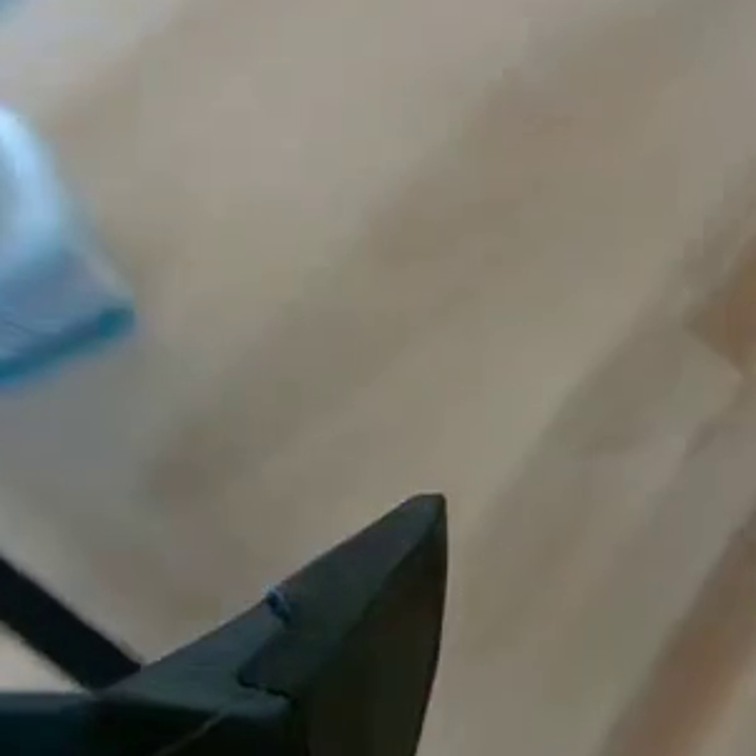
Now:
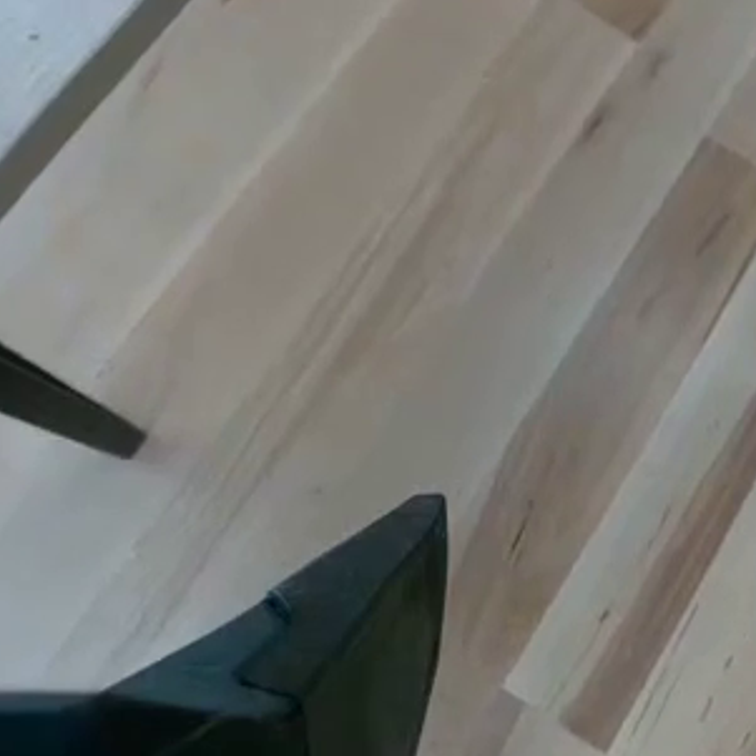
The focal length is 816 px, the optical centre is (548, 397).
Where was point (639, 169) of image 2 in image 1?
[734, 488]
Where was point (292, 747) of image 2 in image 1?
on the gripper
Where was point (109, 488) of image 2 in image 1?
hidden
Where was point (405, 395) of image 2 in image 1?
[541, 679]
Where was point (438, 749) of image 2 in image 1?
out of view
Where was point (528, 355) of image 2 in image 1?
[640, 648]
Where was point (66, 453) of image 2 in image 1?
hidden
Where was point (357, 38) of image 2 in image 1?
[518, 365]
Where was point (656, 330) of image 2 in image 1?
[741, 629]
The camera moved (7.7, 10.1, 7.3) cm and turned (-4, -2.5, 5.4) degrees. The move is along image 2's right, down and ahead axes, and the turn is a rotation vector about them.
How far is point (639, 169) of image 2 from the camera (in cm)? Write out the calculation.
In image 1: (734, 488)
Lens distortion: small
Corrected for the turn = (734, 488) rotated by (4, 2.5, -5.4) degrees = (776, 412)
Shift in y = 412 - 169 = 243 px
Pixels from centre = 412 - 397 = 15 px
Depth = (focal length · move down - pixels from centre · move ahead) / shift = (816 · 10.1 - 15 · 7.3) / 243 = (8241.6 - 109.5) / 243 = 8132.1 / 243 = 33.5 cm
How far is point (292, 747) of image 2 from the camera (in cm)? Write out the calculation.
In image 1: it moves with the camera, so can't triangulate
Depth by eye ≈ 5.4 cm
